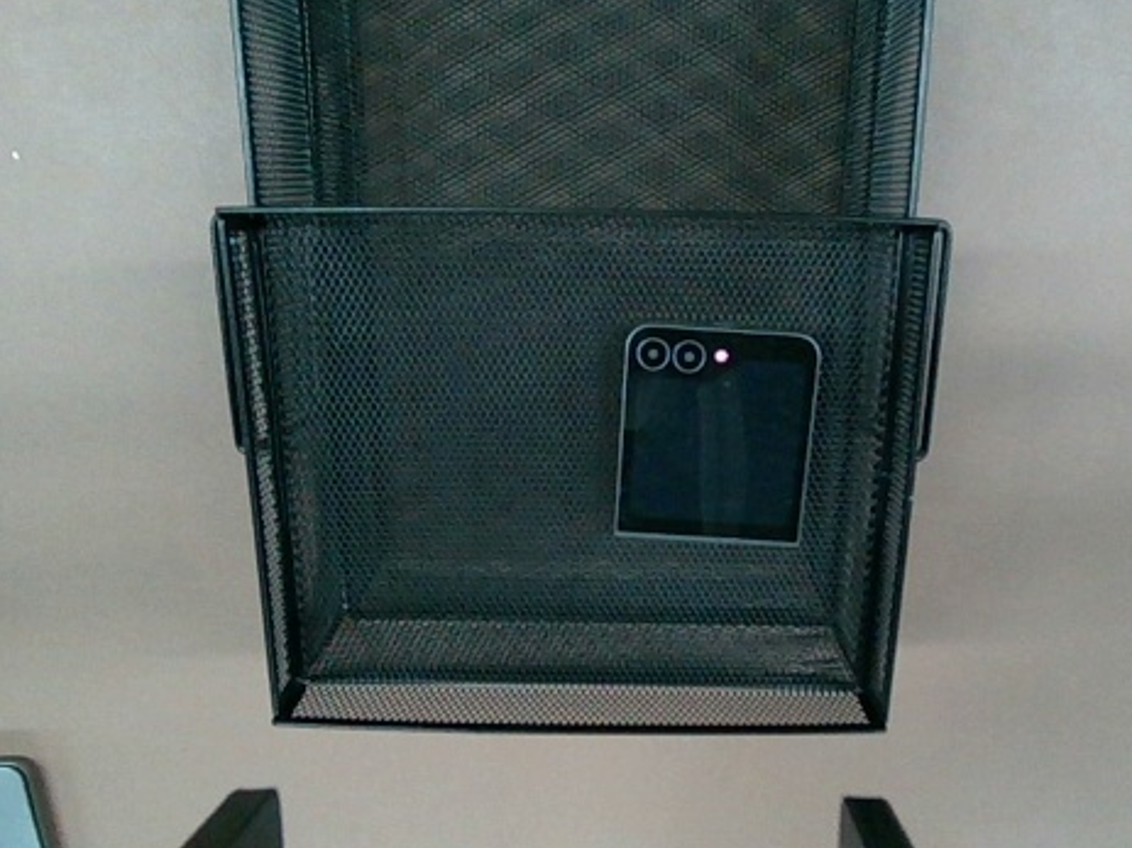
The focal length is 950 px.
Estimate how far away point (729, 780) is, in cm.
56.1
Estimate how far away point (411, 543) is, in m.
0.494
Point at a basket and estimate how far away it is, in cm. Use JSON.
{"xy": [416, 575], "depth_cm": 50.3}
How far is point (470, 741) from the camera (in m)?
0.553
